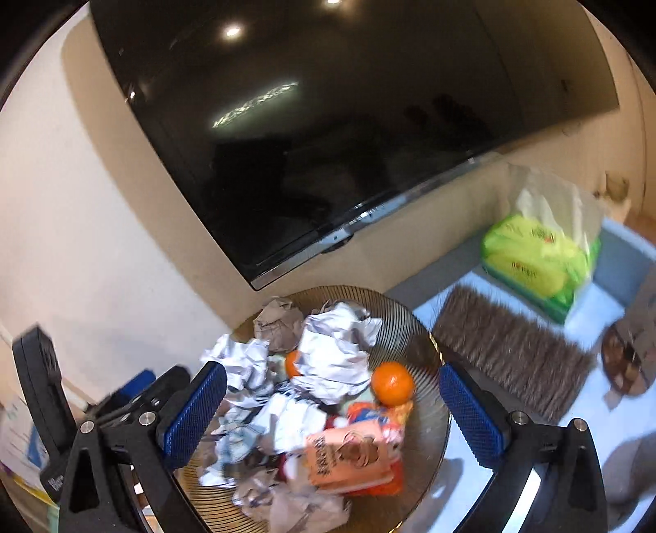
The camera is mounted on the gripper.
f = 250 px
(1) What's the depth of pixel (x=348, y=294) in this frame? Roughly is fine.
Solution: 30cm
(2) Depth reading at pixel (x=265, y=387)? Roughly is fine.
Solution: 26cm
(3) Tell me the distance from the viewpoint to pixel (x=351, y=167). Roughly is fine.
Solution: 20cm
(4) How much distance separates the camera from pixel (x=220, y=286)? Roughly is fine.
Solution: 32cm
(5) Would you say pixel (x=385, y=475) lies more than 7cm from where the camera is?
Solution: yes
